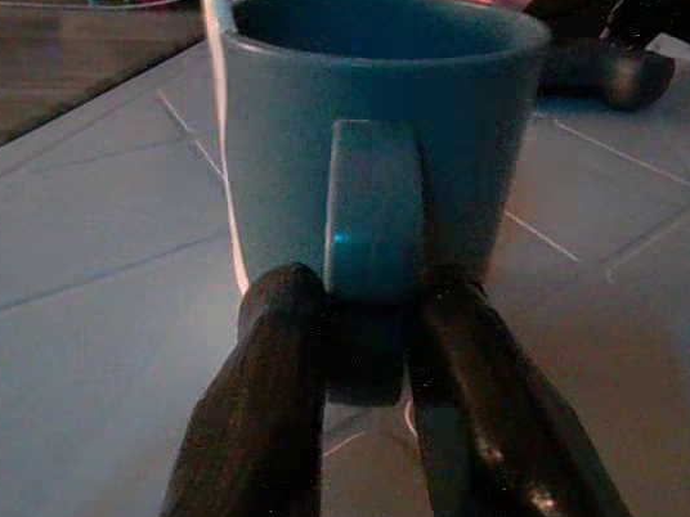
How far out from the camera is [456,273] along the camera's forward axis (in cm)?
8.9

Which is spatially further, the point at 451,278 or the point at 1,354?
the point at 1,354

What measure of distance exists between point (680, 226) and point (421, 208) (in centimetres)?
22.3

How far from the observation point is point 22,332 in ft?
0.621

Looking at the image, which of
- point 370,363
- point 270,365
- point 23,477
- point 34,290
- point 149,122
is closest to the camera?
point 270,365

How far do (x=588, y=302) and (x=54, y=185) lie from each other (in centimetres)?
25.7

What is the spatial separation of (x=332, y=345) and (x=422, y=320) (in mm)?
16

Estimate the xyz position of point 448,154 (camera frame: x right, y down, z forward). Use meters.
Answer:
(0.020, -0.020, 0.102)

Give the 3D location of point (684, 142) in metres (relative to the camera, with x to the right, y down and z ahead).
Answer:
(0.212, -0.073, 0.331)

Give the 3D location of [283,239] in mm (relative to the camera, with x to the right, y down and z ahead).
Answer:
(-13, -4, 114)

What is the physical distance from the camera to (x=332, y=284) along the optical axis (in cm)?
8.4

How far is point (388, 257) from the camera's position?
8.2cm

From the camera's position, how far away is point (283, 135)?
101mm

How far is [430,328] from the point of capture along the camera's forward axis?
7.8 centimetres

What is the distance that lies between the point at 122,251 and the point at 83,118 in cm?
14.6

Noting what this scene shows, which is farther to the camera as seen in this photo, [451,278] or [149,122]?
[149,122]

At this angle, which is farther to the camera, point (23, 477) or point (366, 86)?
point (23, 477)

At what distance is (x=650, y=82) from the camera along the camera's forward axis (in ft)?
1.115

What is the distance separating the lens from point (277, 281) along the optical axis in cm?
8.8

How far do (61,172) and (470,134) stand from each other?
0.813 ft

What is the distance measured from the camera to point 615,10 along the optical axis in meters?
0.503

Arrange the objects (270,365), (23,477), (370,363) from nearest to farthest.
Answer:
1. (270,365)
2. (370,363)
3. (23,477)
